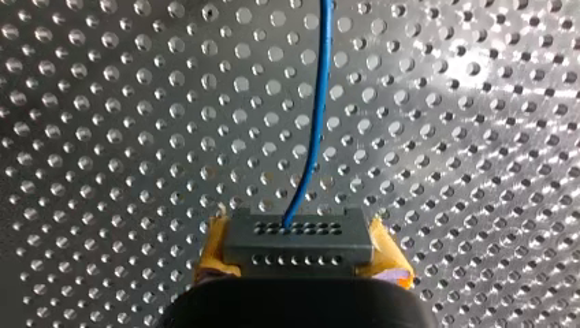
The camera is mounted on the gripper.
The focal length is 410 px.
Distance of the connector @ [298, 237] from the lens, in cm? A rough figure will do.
Roughly 11 cm.
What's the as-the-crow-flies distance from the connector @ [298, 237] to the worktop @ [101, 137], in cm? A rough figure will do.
Roughly 20 cm.
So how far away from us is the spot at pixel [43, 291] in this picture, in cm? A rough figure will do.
Roughly 30 cm.
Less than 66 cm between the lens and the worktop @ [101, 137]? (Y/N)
Y.
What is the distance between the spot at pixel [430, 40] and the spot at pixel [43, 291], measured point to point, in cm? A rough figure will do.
Roughly 32 cm.
